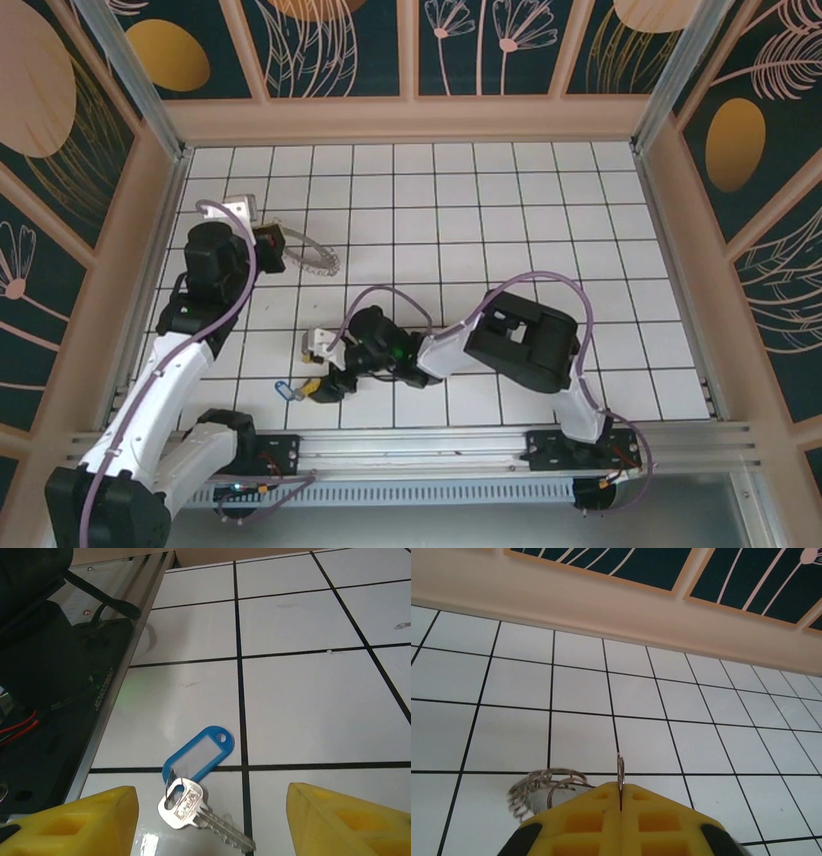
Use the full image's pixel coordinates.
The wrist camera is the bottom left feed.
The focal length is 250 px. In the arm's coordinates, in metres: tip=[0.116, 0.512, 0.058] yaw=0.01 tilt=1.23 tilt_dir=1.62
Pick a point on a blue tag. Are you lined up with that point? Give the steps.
Blue tag: at (197, 755)
Spot straight below the gripper: (221, 836)
Gap right in the image ≈ -0.013 m
Gap up in the image ≈ 0.046 m
Image right, in the arm's axes = (cos(yaw), sin(yaw)) = (cos(0.01), sin(0.01)) = (1.000, 0.010)
Image up, in the arm's axes = (-sin(yaw), cos(yaw)) = (-0.010, 1.000)
Move = gap right * image right + gap up * image up = -0.013 * (1.000, 0.010) + 0.046 * (-0.010, 1.000) = (-0.013, 0.046) m
Target = tip + move = (0.116, 0.512) + (-0.013, 0.046) = (0.103, 0.558) m
Length of the move = sqrt((-0.013)^2 + 0.046^2) = 0.048 m
Lined up (within 0.02 m)? 0.048 >= 0.02, so no
